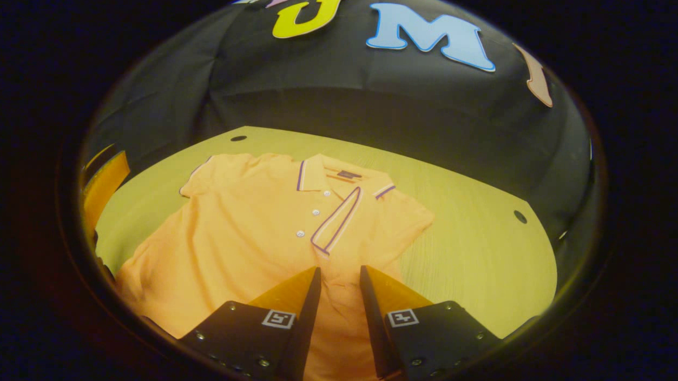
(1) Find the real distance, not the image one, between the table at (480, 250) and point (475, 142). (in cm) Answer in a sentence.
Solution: The Euclidean distance from the table at (480, 250) to point (475, 142) measures 32.7 centimeters.
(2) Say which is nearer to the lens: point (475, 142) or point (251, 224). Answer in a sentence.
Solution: When point (475, 142) and point (251, 224) are compared by distance to the camera, the closer is point (251, 224).
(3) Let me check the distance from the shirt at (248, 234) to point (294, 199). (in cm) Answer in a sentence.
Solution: Between the shirt at (248, 234) and point (294, 199), the distance is 8.7 centimeters.
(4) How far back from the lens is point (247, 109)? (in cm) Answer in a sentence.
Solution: Point (247, 109) appears at a camera distance of 56.5 centimeters.
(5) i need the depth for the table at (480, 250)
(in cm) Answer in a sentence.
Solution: From the look of it, the table at (480, 250) is 17.8 centimeters from the camera.
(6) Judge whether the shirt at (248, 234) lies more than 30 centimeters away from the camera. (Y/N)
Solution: N
